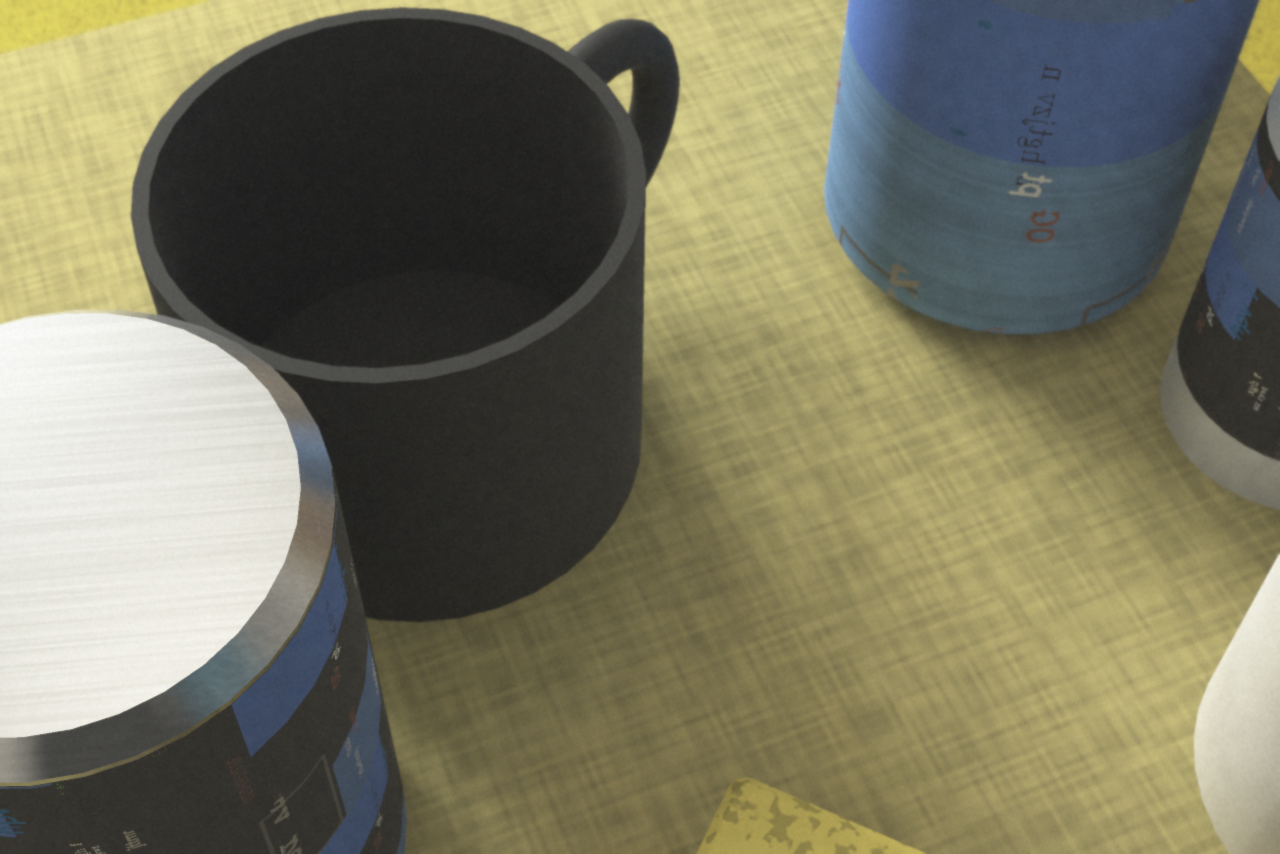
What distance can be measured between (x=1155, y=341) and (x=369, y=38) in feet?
0.589

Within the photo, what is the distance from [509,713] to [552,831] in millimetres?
25

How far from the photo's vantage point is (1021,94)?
1.107ft

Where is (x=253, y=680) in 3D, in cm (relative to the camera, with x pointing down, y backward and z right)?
(3.2, -22.9, -4.8)

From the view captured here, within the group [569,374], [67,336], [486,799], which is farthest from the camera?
[486,799]

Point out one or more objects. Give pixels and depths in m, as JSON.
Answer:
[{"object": "mug", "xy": [425, 255], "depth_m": 0.399}]

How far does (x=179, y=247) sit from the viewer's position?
33.9 centimetres

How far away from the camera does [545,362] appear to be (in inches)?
12.03

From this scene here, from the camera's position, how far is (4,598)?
0.231 metres

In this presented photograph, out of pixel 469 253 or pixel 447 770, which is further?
pixel 469 253

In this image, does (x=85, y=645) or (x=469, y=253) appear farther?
(x=469, y=253)

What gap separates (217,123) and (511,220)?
0.069 m

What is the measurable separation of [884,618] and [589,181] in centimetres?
10.2

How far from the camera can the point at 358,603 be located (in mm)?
266

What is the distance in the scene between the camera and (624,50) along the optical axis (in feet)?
1.167

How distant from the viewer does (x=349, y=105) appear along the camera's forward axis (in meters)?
0.360

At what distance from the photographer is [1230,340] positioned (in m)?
0.351

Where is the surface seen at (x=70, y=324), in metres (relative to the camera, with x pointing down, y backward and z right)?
(-0.014, -0.257, -0.080)
